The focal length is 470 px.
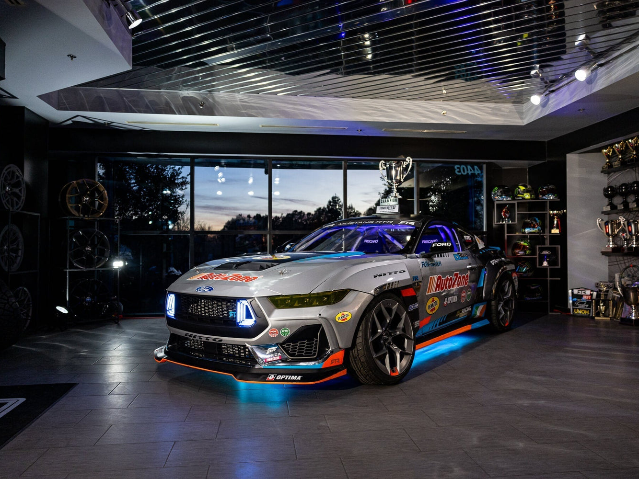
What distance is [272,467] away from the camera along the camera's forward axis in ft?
7.41

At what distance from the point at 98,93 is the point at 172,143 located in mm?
1427

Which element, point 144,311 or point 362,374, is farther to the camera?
point 144,311

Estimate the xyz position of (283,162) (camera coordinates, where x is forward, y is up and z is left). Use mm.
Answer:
(8468, 1407, 662)

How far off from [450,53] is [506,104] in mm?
2430

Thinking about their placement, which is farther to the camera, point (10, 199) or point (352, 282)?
point (10, 199)

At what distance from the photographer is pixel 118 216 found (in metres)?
8.26

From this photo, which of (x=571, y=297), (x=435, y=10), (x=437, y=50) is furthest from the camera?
(x=571, y=297)

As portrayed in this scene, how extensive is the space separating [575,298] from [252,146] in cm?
586

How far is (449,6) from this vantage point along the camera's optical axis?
4.16m

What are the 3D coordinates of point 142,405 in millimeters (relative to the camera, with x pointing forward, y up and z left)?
(3233, -1153, 1227)

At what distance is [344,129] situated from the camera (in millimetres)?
7481

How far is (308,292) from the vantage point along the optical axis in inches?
125

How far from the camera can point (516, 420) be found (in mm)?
2865

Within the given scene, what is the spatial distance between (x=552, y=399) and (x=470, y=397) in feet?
1.82

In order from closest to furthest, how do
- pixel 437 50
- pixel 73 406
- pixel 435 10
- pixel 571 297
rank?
pixel 73 406, pixel 435 10, pixel 437 50, pixel 571 297

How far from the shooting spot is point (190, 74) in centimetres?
588

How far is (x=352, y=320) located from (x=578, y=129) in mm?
6347

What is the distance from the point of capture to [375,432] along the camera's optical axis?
2694 millimetres

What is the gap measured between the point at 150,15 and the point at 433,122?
14.2 ft

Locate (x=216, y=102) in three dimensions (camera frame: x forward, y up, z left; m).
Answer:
(6.64, 1.95, 1.46)

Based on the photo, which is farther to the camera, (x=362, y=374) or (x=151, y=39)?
(x=151, y=39)

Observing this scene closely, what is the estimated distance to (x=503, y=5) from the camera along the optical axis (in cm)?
413
